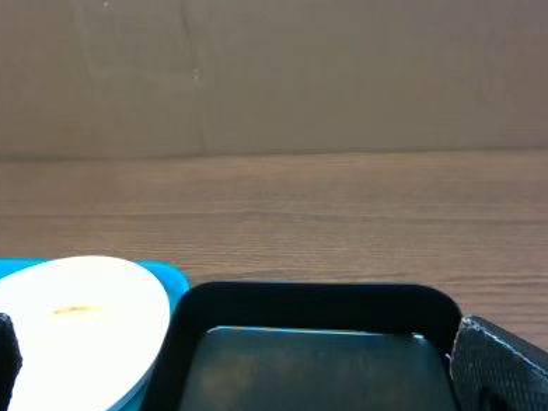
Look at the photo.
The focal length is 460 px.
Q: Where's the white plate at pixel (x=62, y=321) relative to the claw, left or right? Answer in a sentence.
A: Horizontally, the white plate at pixel (x=62, y=321) is offset from the gripper to the left.
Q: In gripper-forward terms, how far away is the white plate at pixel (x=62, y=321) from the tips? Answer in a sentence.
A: Along the tool axis, the white plate at pixel (x=62, y=321) sits beyond the tool tip by 8.3 inches.
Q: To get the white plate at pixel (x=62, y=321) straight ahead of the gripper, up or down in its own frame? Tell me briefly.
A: Move the gripper down.
